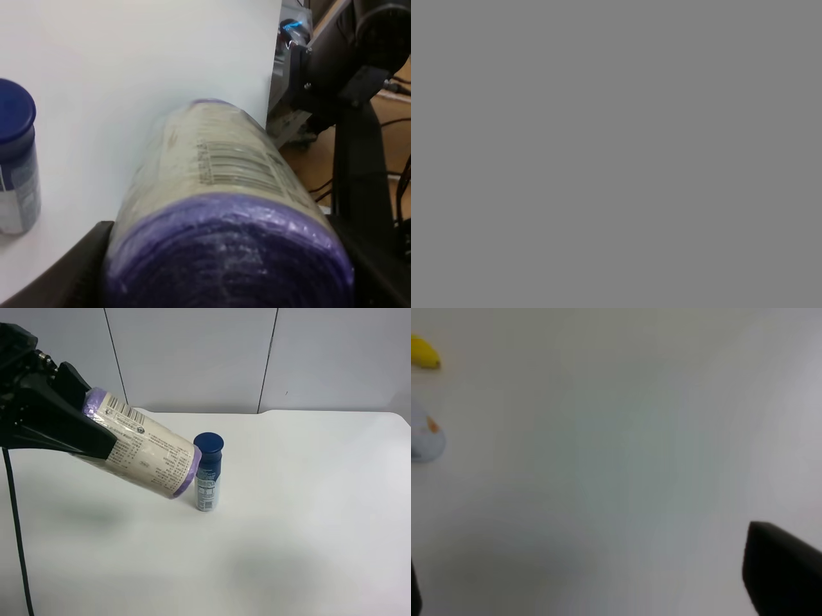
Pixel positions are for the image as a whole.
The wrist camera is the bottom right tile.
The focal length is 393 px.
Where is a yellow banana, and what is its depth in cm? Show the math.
Location: (424, 353)
Edges: (426, 341), (426, 368)
Size in the image = 368 − 341 = 27 px
Actual size ≈ 3.3 cm
Distance from the camera = focal length × actual size / size in the image = 393 × 3.3 / 27 = 48.0 cm
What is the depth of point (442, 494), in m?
0.423
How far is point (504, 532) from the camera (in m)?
0.398
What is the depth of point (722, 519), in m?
0.386
